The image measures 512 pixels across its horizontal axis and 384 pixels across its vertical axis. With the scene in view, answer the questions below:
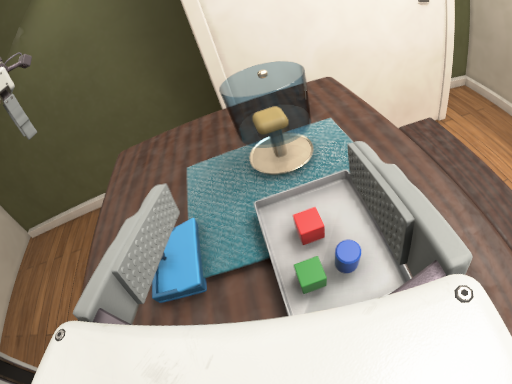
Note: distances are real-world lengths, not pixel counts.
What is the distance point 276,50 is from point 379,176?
1.369m

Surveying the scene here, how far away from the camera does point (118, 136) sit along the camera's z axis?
1.834 meters

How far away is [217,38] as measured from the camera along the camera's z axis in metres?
1.144

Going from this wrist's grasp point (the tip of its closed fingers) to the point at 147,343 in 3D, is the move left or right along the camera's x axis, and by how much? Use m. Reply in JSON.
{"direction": "left", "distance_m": 0.023}

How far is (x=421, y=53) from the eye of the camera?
1.365 metres

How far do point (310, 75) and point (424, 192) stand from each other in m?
1.112

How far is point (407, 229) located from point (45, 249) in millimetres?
2938

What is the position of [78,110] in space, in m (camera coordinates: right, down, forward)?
(-1.343, -0.617, 1.595)

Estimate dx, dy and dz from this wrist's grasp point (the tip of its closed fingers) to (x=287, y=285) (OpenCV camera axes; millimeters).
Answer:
(54, 169, 288)

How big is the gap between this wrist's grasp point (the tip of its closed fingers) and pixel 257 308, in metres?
0.355

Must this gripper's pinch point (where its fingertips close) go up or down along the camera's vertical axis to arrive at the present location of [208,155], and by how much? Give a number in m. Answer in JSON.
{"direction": "up", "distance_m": 0.107}

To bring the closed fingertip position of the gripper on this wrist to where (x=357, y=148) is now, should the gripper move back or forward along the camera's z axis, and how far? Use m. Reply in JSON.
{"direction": "back", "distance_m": 0.021}

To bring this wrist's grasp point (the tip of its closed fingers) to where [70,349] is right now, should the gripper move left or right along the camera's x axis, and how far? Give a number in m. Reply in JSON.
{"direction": "left", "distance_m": 0.046}

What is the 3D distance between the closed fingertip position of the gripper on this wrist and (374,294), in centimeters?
35.6

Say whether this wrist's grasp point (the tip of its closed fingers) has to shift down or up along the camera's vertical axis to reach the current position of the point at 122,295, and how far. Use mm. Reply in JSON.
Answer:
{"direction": "down", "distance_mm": 49}

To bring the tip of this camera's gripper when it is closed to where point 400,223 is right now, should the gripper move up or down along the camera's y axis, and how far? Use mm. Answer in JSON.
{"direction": "down", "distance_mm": 17}

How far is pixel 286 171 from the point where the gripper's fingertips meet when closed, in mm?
479

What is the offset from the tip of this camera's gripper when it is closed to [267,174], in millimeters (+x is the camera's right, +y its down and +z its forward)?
(27, -36, 490)

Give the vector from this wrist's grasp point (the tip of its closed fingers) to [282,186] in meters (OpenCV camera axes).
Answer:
(0.060, -0.006, 0.455)

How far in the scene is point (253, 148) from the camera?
713 millimetres
